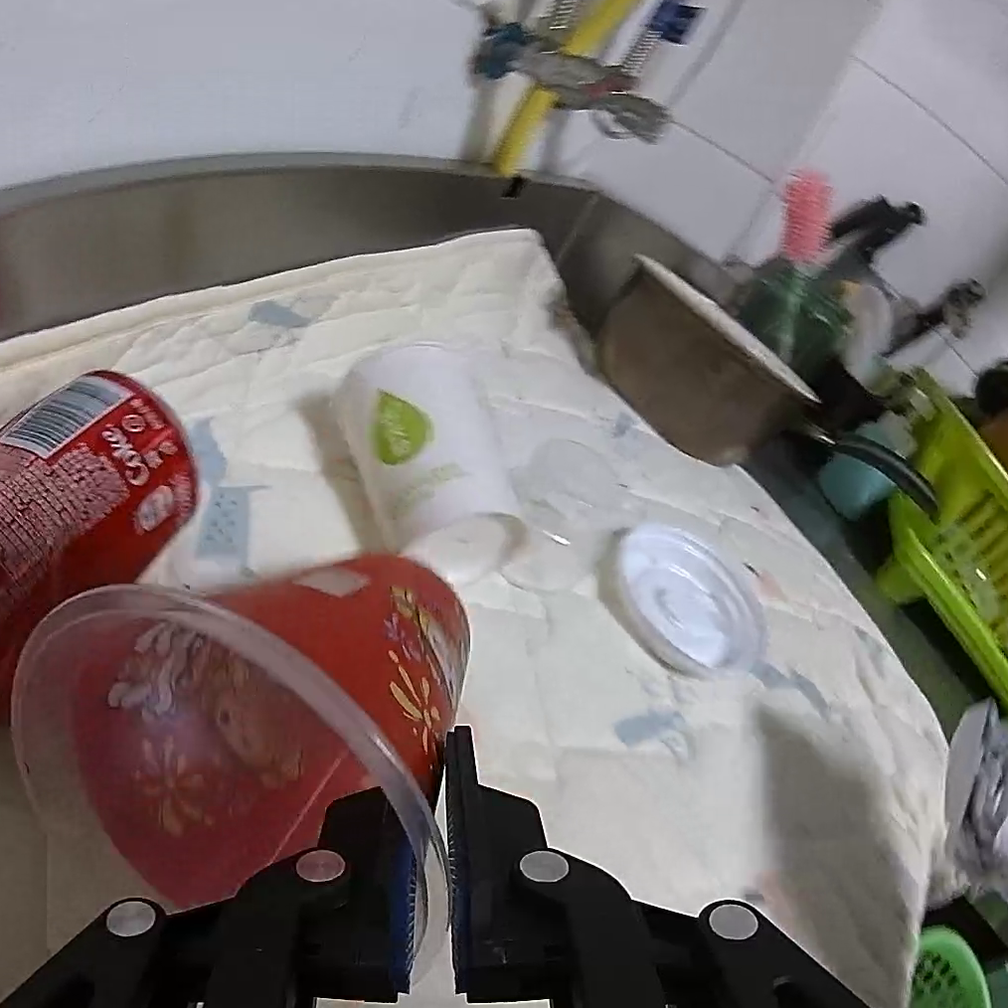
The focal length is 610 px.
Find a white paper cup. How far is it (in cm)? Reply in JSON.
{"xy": [429, 455], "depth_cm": 22.2}
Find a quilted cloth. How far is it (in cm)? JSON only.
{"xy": [678, 823], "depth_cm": 22.7}
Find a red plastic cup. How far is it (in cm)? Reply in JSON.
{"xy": [231, 714], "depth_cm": 15.1}
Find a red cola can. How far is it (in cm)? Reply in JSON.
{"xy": [32, 535], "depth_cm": 13.1}
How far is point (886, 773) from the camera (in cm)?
30.1
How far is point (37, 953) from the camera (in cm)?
11.9
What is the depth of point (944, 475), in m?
0.407
